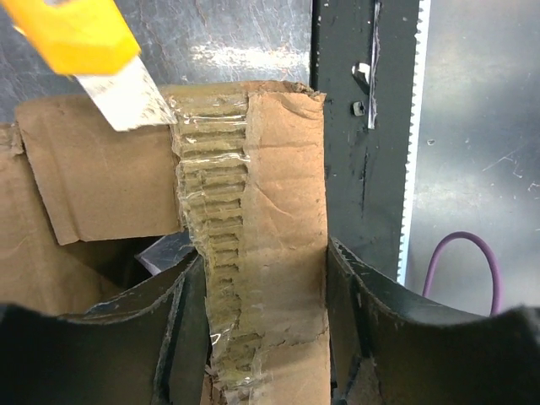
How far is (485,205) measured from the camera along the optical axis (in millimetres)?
428

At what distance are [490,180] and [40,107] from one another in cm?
47.2

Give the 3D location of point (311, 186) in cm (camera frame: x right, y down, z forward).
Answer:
(1.4, -0.7, 12.9)

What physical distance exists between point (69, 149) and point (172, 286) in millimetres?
73

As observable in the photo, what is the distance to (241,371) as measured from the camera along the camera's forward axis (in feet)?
0.45

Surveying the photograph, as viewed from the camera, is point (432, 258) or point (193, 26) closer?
point (193, 26)

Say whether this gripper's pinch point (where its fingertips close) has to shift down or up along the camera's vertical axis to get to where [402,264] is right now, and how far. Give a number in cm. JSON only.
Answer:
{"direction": "down", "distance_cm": 5.7}

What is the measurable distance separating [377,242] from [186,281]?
332 millimetres

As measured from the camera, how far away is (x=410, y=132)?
37.8cm

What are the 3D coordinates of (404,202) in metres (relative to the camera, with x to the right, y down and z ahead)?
(0.155, -0.002, 0.395)

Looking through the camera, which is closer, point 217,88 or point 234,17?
point 217,88

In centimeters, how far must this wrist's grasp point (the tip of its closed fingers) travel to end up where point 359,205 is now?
25.1

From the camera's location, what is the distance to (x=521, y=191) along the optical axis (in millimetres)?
438

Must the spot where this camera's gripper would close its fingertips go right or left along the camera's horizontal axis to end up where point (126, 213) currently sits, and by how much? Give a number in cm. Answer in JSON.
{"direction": "left", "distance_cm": 5.8}

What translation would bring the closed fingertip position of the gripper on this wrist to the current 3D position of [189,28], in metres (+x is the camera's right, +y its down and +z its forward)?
(-0.077, -0.179, 0.151)

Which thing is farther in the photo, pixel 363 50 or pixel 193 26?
pixel 363 50

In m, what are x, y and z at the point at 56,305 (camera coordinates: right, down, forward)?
(-0.095, 0.045, 0.143)

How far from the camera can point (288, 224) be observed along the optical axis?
12.9 cm

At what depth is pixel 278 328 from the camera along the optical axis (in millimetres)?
135

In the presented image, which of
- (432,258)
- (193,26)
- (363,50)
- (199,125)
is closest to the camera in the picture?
(199,125)

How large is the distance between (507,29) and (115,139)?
0.46 metres

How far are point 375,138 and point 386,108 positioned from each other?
0.115ft

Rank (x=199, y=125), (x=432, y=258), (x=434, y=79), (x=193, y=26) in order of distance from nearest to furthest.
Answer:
(x=199, y=125), (x=193, y=26), (x=434, y=79), (x=432, y=258)

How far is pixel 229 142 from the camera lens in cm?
12.0

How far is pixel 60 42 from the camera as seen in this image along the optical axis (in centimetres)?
7.6

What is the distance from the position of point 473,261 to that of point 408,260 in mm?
104

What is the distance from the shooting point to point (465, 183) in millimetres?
413
